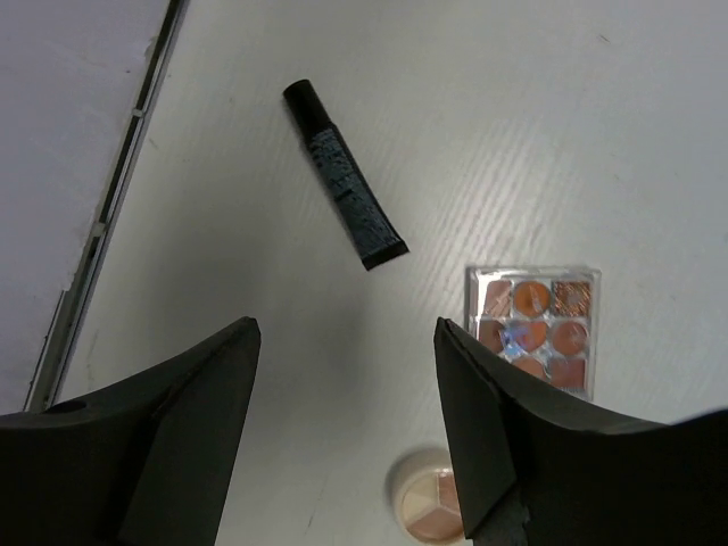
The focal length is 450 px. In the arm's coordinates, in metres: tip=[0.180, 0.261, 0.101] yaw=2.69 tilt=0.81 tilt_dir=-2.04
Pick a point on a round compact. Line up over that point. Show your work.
Round compact: pixel (425, 505)
Spot straight below the gripper: (349, 298)
Offset right in the image ≈ 0.042 m
Offset up in the image ≈ -0.110 m
Image right, in the arm's axes = (cos(yaw), sin(yaw)) = (cos(2.69), sin(2.69)) = (-0.900, 0.436)
Image up, in the arm's axes = (-sin(yaw), cos(yaw)) = (-0.436, -0.900)
Move = offset right × image right + offset up × image up = 0.042 × (-0.900, 0.436) + (-0.110) × (-0.436, -0.900) = (0.010, 0.117) m
New position = tip + move = (0.180, 0.261) + (0.010, 0.117) = (0.190, 0.378) m
Distance to move = √(0.010² + 0.117²) = 0.117 m
Lined up to begin with (within 0.02 m)? 0.117 ≥ 0.02, so no
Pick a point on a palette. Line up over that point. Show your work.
Palette: pixel (531, 315)
Spot straight below the gripper: (349, 298)
Offset right in the image ≈ 0.096 m
Offset up in the image ≈ -0.009 m
Image right, in the arm's axes = (cos(yaw), sin(yaw)) = (cos(2.69), sin(2.69)) = (-0.900, 0.436)
Image up, in the arm's axes = (-sin(yaw), cos(yaw)) = (-0.436, -0.900)
Move = offset right × image right + offset up × image up = 0.096 × (-0.900, 0.436) + (-0.009) × (-0.436, -0.900) = (-0.082, 0.050) m
New position = tip + move = (0.180, 0.261) + (-0.082, 0.050) = (0.098, 0.311) m
Distance to move = √((-0.082)² + 0.050²) = 0.096 m
Lined up to begin with (within 0.02 m)? 0.096 ≥ 0.02, so no
